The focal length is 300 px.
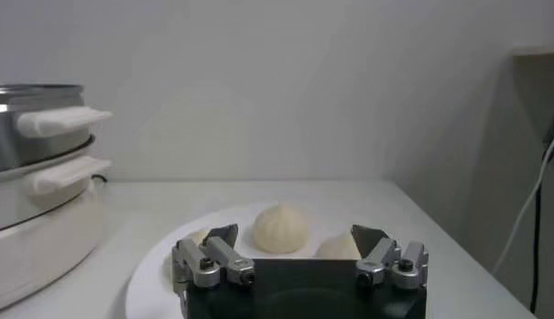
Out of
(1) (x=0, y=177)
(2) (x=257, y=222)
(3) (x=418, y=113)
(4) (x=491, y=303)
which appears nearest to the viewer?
(1) (x=0, y=177)

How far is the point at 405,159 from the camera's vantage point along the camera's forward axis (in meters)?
0.68

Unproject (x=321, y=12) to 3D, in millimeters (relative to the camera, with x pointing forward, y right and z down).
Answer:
(589, 89, -290)

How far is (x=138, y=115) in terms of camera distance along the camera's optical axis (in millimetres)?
644

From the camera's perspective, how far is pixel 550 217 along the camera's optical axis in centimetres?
72.9

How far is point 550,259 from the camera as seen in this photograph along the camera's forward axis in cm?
76.1

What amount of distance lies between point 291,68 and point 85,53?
0.42 metres

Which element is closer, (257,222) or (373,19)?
(257,222)

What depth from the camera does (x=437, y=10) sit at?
594mm

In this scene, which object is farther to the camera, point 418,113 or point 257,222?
point 418,113

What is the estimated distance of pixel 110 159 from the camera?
67.3 cm

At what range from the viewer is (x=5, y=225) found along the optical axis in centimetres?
30.0

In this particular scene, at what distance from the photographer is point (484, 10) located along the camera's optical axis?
596mm

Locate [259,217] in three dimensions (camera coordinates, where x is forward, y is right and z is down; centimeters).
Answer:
(42.0, -2.4, 8.1)

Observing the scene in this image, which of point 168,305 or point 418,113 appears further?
point 418,113

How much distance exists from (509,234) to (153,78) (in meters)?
0.93

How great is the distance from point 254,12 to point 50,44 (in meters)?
0.41

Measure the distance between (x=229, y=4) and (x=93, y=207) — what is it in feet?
1.43

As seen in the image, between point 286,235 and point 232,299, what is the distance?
27.3 centimetres

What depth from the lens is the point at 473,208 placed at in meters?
0.72

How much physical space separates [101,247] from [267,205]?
0.26 meters

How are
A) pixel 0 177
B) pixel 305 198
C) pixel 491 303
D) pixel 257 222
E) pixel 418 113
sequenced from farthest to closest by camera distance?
pixel 418 113 > pixel 305 198 > pixel 257 222 > pixel 491 303 > pixel 0 177

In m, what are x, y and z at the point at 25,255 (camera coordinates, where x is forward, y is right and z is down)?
(0.315, -0.263, 0.100)
